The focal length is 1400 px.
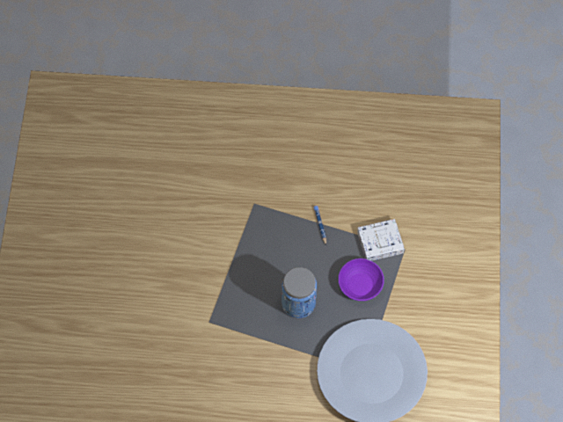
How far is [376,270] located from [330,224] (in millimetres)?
169

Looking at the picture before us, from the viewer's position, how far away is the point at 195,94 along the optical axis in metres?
3.50

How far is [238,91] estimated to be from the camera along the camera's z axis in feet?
11.50

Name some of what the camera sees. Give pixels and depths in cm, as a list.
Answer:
- jar (298,292): 312.9 cm
- plate (372,371): 318.3 cm

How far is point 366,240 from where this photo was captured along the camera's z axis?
3.30 m

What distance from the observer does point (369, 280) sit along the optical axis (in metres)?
3.28

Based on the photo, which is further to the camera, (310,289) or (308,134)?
(308,134)

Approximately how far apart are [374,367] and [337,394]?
0.11m

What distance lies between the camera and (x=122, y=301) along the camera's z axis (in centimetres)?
326.0

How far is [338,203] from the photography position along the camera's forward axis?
3372 millimetres

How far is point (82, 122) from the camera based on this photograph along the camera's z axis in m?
3.46

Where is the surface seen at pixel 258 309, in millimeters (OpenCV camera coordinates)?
(-54, 228, 3252)

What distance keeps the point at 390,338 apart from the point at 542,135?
3.873 feet

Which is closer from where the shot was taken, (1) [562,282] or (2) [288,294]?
(2) [288,294]

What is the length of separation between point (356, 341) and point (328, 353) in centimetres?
7.4

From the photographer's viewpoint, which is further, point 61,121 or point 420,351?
point 61,121

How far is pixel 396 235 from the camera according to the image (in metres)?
3.31

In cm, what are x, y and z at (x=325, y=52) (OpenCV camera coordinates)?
(13.3, -48.4, 425.8)
